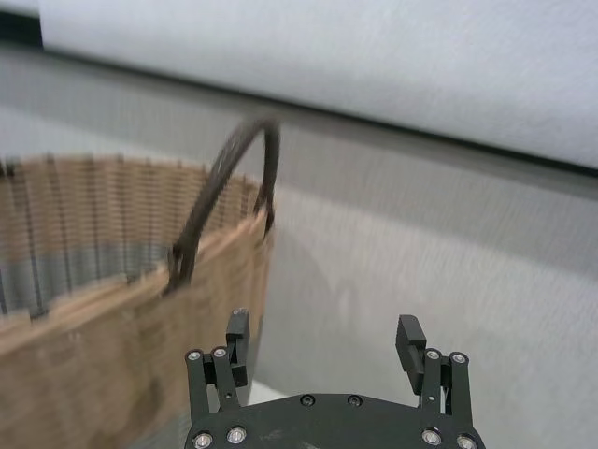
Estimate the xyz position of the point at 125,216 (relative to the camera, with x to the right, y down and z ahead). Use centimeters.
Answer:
(-23.5, -1.4, 49.8)

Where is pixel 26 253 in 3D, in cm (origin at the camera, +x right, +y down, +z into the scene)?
(-32.2, 3.2, 43.1)

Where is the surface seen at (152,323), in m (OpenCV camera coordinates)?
(-0.080, 0.053, 0.200)

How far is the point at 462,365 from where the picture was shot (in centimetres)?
13.9

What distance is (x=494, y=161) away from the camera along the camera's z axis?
0.457 m

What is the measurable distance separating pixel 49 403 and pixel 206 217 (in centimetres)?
11.2

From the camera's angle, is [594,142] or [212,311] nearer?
[212,311]

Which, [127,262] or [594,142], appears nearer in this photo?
[594,142]

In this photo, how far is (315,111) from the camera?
0.488 meters

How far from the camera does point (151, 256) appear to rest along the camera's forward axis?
1.733 feet

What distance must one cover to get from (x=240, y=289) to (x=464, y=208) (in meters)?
0.343

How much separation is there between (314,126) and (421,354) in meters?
0.414

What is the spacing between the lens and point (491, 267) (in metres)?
0.502

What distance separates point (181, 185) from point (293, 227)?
7.12 inches

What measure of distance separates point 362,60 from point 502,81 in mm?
161

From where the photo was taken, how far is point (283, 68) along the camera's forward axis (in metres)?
0.487

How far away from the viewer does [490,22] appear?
1.290 ft

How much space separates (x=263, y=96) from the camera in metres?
0.514

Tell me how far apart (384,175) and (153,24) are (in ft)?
1.296

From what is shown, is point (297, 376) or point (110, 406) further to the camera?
point (297, 376)

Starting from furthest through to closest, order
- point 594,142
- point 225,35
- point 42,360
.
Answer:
point 225,35 > point 594,142 > point 42,360

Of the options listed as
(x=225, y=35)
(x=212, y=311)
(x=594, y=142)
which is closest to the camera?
(x=212, y=311)

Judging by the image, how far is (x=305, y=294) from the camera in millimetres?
617
